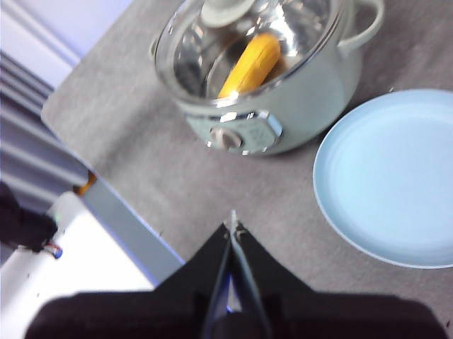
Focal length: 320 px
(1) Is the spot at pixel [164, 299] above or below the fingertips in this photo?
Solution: below
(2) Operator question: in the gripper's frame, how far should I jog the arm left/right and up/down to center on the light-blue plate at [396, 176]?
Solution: right by 7.2 in; down by 2.5 in
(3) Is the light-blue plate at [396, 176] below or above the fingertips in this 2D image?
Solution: above
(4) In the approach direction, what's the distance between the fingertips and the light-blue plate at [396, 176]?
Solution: ~8.3 in
